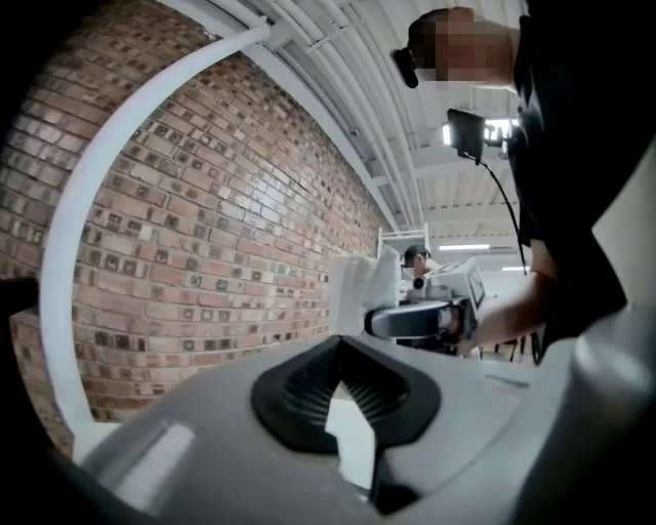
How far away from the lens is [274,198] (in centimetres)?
74.1

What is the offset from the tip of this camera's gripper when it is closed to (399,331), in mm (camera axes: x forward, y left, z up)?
(13, -52, -11)

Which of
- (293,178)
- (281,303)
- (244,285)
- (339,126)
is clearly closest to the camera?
(244,285)

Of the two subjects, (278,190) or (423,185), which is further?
(423,185)

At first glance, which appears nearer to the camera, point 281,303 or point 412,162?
point 281,303

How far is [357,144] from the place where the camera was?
5.487 feet

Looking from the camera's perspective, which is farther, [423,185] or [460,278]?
[423,185]

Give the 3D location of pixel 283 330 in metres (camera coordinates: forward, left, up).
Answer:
(0.757, 0.256, -0.381)

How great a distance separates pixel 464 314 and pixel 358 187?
1.70 metres

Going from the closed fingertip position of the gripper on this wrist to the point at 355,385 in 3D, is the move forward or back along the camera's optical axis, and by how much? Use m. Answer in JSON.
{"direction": "back", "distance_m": 0.027}

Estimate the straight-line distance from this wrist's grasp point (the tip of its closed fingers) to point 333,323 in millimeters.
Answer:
33

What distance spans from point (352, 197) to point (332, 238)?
0.58 metres

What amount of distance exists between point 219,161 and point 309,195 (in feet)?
1.86

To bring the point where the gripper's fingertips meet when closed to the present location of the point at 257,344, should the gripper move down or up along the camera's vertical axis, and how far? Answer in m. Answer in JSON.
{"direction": "down", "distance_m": 0.343}

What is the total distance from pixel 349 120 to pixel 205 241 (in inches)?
74.28

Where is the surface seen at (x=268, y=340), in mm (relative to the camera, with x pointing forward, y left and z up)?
(675, 312, -403)

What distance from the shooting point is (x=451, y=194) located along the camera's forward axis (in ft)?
6.45

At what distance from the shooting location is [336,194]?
48.70 inches

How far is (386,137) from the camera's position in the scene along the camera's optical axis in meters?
1.39

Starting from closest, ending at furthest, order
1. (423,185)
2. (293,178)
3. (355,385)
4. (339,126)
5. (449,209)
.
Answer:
(355,385), (293,178), (339,126), (423,185), (449,209)

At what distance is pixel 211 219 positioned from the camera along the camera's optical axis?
1.633 feet

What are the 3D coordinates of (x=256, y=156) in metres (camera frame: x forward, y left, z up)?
(0.642, 0.374, 0.516)

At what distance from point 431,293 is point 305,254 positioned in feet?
2.62

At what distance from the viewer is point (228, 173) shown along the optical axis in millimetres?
536

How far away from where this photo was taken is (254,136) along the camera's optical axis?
24.27 inches

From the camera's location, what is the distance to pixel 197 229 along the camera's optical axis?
0.45m

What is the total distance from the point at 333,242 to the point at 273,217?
54.3 centimetres
